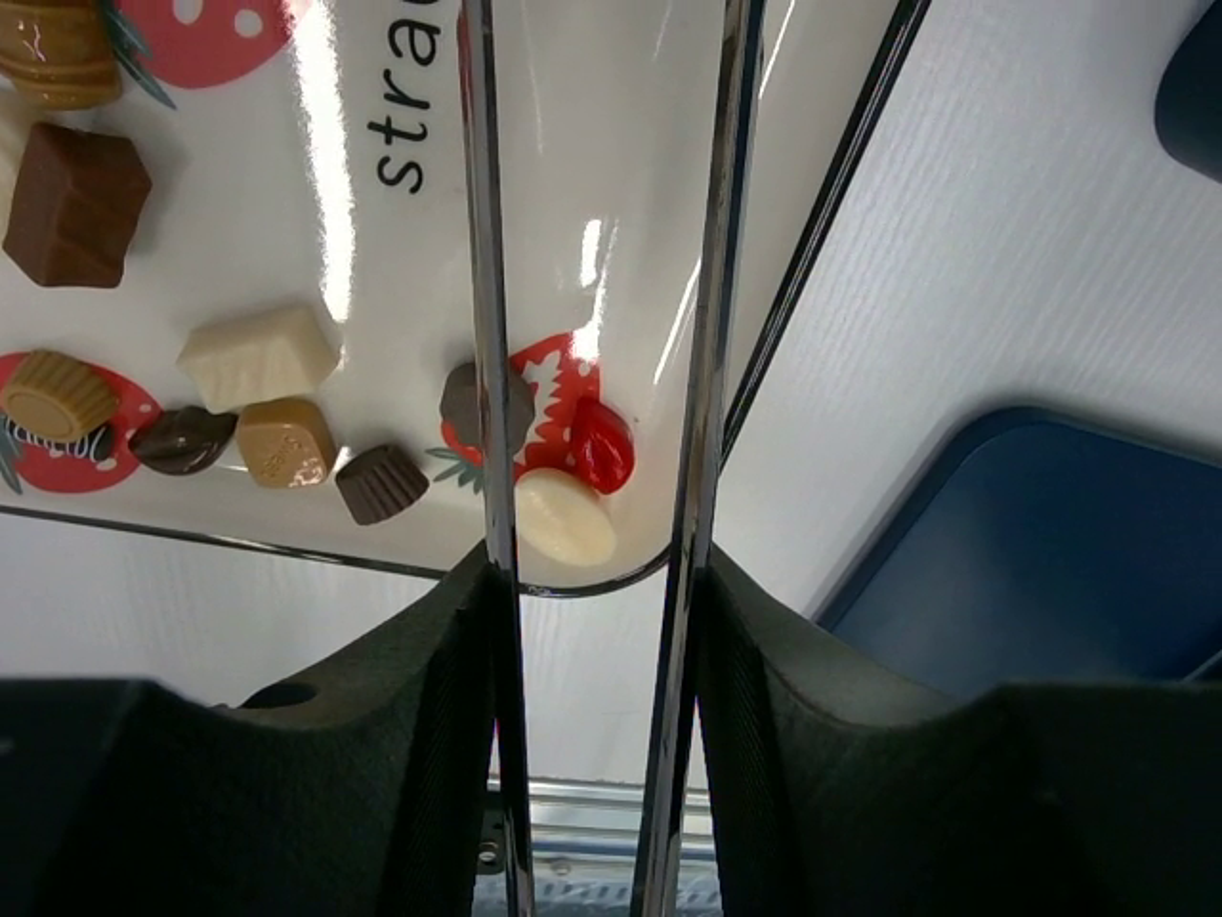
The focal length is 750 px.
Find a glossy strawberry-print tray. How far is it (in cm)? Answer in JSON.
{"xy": [294, 125], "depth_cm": 17.6}
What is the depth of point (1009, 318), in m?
0.22
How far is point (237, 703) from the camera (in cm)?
31.7
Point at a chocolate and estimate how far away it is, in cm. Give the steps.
Location: (83, 182)
Opposite edges: (62, 286), (94, 134)
Size in pixels = √((94 - 62)² + (286 - 134)²) = 155 px
True size ≈ 3.6 cm
Depth = focal length · true size / size in pixels = 750 · 3.6 / 155 = 17.4 cm
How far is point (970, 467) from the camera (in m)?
0.25
